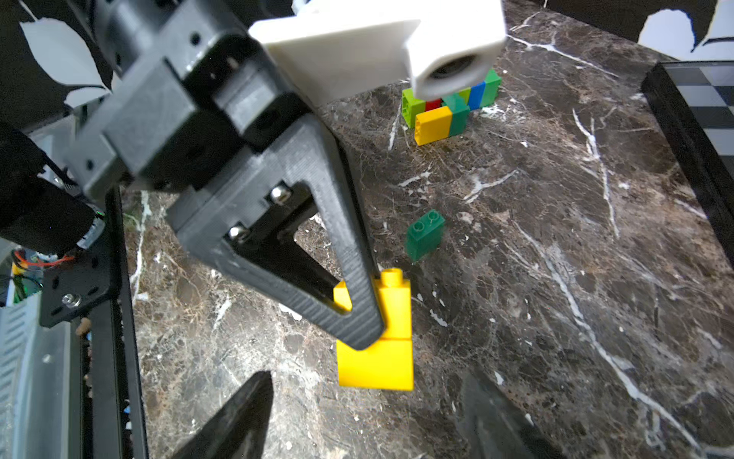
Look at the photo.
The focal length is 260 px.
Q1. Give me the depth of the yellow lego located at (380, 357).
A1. roughly 107 mm

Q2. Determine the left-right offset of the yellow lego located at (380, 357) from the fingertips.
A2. right: 7 mm

